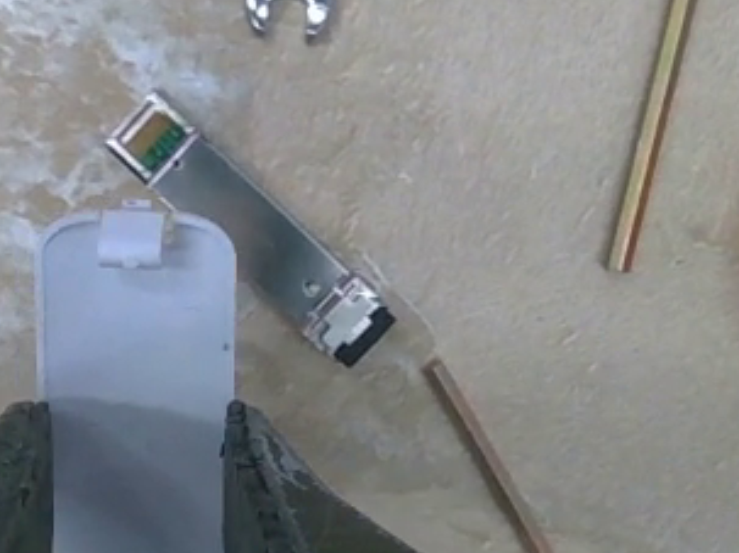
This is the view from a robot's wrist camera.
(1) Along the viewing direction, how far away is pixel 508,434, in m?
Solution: 0.203
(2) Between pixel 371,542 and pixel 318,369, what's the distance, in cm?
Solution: 10.3
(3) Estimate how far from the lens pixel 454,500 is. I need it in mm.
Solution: 204
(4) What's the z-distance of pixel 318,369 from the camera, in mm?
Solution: 198
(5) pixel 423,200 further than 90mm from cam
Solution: Yep
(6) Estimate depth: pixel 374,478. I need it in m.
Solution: 0.202
